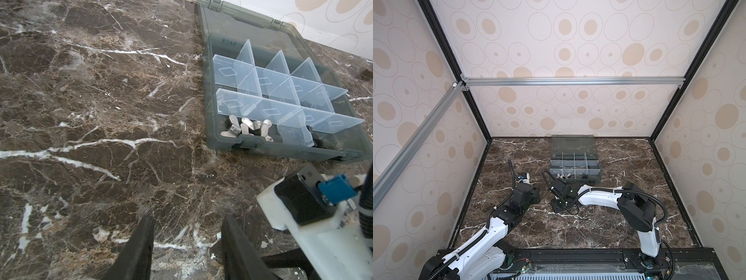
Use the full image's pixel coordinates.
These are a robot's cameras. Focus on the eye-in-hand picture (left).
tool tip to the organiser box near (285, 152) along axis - 15.2 centimetres
